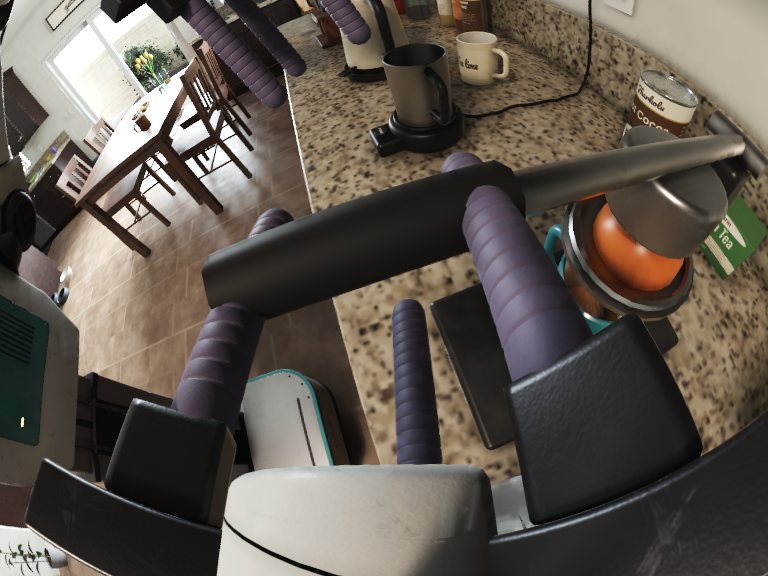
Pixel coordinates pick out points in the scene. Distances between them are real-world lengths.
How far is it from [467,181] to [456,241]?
17mm

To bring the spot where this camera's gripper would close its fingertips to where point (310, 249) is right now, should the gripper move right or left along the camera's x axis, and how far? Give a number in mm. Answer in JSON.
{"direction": "left", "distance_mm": 18}

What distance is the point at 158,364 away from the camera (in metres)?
1.539

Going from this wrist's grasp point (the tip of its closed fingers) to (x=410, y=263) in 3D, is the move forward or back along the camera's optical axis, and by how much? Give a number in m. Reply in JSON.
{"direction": "back", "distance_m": 0.051}

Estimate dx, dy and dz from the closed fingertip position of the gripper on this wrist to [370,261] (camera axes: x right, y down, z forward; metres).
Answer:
(-0.003, 0.016, -0.054)

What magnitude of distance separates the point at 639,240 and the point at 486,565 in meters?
0.167

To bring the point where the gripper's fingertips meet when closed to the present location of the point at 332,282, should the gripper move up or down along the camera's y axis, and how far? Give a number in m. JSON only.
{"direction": "down", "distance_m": 0.022}

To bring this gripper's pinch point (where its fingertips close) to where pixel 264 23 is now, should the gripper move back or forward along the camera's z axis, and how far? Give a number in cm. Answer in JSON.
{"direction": "forward", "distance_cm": 3.3}

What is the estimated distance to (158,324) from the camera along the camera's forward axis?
1675 mm

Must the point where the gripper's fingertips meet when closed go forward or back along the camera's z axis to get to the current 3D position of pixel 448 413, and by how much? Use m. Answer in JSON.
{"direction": "forward", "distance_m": 0.164}

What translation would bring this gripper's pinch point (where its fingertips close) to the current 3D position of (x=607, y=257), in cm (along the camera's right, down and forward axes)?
(14.1, 0.4, 2.8)

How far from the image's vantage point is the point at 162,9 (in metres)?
0.098

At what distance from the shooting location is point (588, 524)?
24 millimetres

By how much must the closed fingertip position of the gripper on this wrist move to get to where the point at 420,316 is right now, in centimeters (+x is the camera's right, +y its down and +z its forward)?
(1.8, 3.7, 1.3)

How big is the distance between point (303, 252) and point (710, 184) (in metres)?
0.195

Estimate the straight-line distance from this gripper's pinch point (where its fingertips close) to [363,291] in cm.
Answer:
25.1

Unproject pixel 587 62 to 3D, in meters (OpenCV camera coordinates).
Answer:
(0.385, -0.426, 0.415)

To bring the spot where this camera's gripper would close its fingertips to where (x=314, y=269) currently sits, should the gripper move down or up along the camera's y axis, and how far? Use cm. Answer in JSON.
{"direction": "down", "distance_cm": 1.8}

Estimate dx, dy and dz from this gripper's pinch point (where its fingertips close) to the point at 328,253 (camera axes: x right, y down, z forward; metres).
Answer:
(-0.013, 0.014, -0.057)

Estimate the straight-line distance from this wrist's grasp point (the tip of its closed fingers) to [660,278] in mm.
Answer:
170
